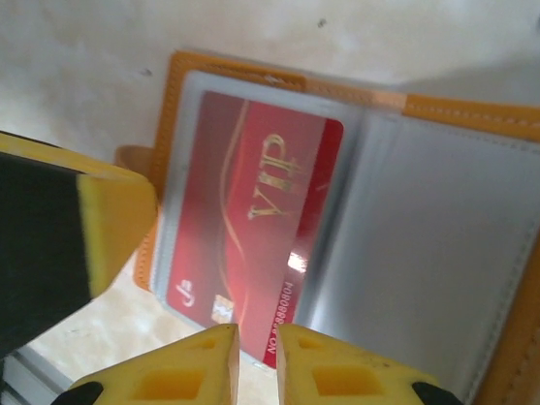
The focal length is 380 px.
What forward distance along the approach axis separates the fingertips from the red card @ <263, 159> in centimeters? 4.9
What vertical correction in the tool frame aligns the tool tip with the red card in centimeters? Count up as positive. +3.0
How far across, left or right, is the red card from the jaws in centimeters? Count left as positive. -0.2
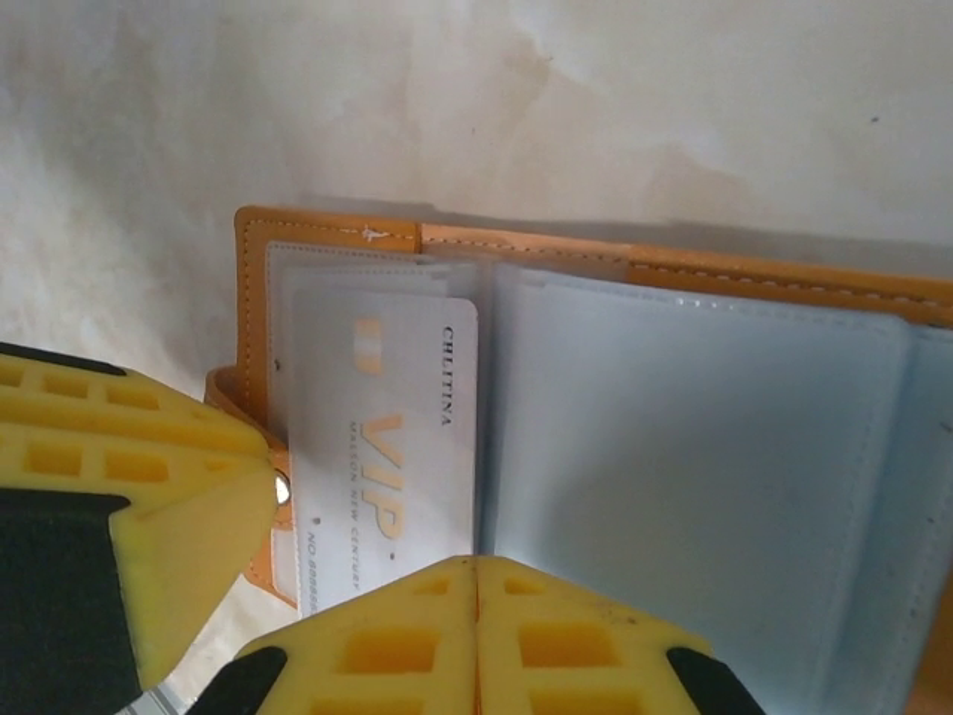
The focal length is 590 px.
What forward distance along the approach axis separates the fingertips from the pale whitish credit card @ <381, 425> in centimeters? 3.3
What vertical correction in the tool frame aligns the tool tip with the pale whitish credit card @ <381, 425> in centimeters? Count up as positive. +1.0
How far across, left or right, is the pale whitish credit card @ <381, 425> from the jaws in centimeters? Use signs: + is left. +2.0
